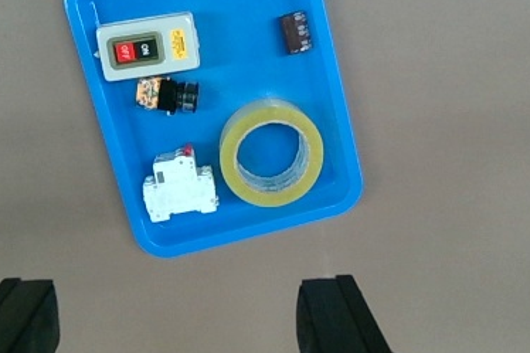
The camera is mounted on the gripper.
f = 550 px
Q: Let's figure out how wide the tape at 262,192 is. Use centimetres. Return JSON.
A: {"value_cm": 11.1}
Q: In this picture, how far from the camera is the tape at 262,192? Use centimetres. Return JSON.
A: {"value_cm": 59.8}
